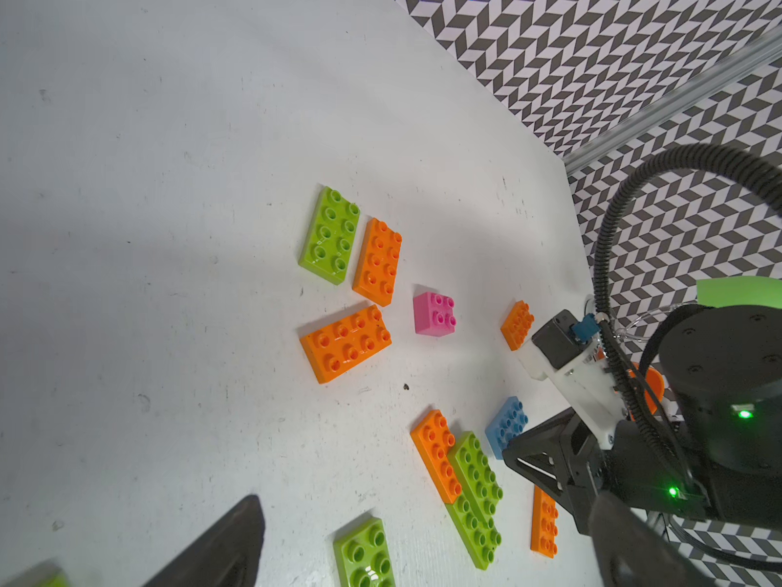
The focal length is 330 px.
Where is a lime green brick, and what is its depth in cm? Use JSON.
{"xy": [329, 245], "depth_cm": 23.6}
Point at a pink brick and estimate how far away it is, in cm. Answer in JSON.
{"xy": [436, 321], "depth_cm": 28.2}
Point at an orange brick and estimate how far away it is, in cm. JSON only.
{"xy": [345, 343], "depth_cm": 22.8}
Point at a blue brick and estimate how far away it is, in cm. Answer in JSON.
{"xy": [508, 424], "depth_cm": 34.6}
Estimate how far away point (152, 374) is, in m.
0.16
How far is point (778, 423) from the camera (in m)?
0.15
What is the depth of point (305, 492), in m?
0.20
